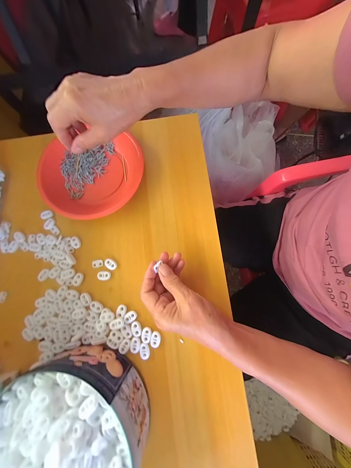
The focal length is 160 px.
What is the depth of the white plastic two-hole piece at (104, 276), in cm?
28.6
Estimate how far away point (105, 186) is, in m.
0.304
